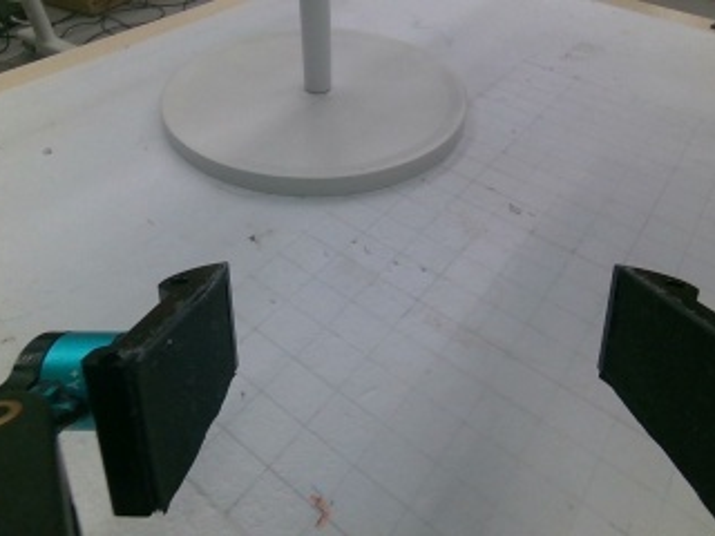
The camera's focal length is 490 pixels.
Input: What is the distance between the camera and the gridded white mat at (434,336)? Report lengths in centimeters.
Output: 21.4 cm
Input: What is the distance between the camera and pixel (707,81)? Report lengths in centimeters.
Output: 39.2 cm
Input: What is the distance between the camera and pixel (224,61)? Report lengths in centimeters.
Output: 36.3 cm
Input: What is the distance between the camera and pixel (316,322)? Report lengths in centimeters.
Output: 21.8 cm
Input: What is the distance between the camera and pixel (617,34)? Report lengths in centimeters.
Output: 45.2 cm
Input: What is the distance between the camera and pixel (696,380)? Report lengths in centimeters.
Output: 7.2 cm
